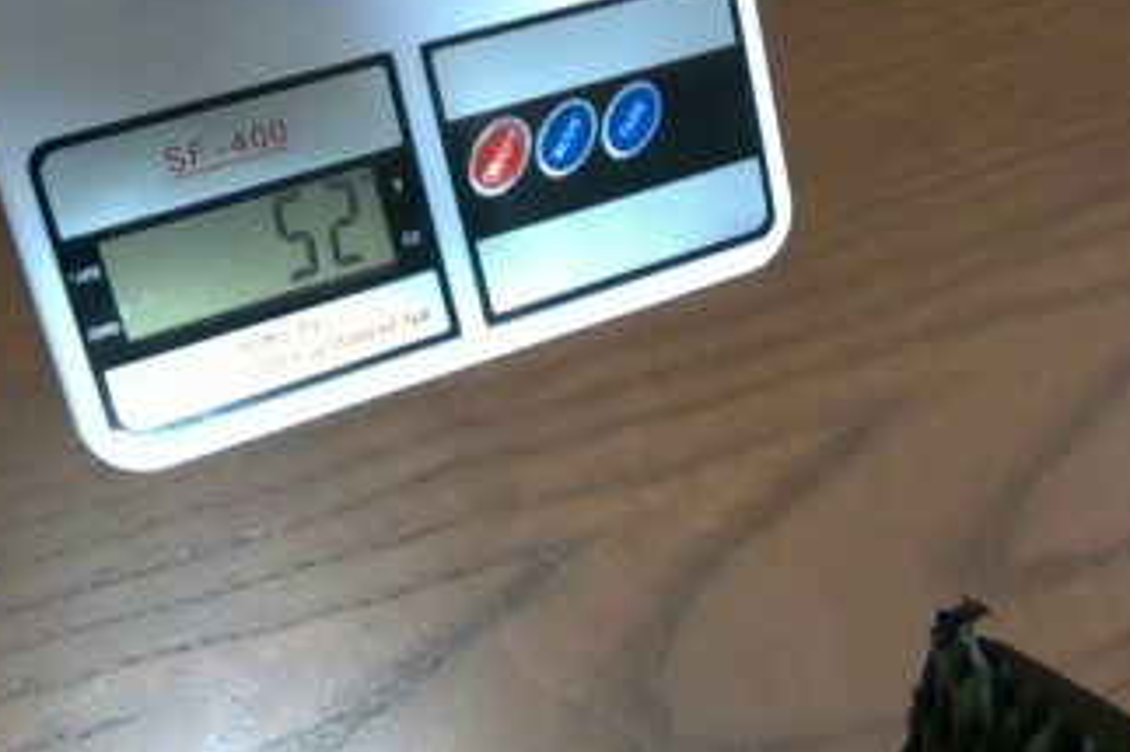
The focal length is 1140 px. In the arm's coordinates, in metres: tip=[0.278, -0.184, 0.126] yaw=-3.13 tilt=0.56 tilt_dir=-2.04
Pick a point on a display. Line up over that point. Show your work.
Display: at (271, 253)
Spot straight below the gripper: (213, 494)
Gap right in the picture ≈ 0.008 m
Gap up in the picture ≈ 0.047 m
Picture right, in the arm's axes = (cos(yaw), sin(yaw)) = (cos(-3.13), sin(-3.13)) = (-1.000, -0.012)
Picture up, in the arm's axes = (-sin(yaw), cos(yaw)) = (0.012, -1.000)
Move = gap right * picture right + gap up * picture up = 0.008 * (-1.000, -0.012) + 0.047 * (0.012, -1.000) = (-0.007, -0.047) m
New position = tip + move = (0.278, -0.184) + (-0.007, -0.047) = (0.271, -0.231) m
Length of the move = sqrt((-0.007)^2 + (-0.047)^2) = 0.048 m
Lined up to begin with (within 0.02 m)? 0.048 >= 0.02, so no
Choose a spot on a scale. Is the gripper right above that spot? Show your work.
Scale: at (613, 229)
Spot straight below the gripper: (213, 494)
Gap right in the picture ≈ 0.076 m
Gap up in the picture ≈ 0.053 m
Picture right, in the arm's axes = (cos(yaw), sin(yaw)) = (cos(-3.13), sin(-3.13)) = (-1.000, -0.012)
Picture up, in the arm's axes = (-sin(yaw), cos(yaw)) = (0.012, -1.000)
Move = gap right * picture right + gap up * picture up = 0.076 * (-1.000, -0.012) + 0.053 * (0.012, -1.000) = (-0.075, -0.054) m
New position = tip + move = (0.278, -0.184) + (-0.075, -0.054) = (0.203, -0.238) m
Length of the move = sqrt((-0.075)^2 + (-0.054)^2) = 0.092 m
Lined up (within 0.02 m)? 0.092 >= 0.02, so no
